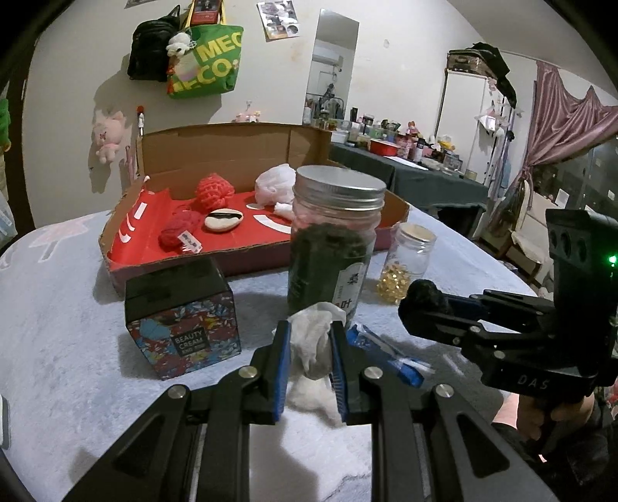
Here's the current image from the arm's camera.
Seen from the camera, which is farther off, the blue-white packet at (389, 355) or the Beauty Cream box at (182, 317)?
My answer is the blue-white packet.
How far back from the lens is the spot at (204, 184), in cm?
Maybe 33.1 centimetres.
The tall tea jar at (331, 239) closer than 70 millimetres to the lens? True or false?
False
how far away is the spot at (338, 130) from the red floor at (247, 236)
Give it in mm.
roughly 1294 millimetres
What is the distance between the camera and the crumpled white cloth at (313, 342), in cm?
Roughly 11.3 centimetres from the viewpoint.
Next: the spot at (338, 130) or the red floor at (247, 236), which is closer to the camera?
That's the red floor at (247, 236).
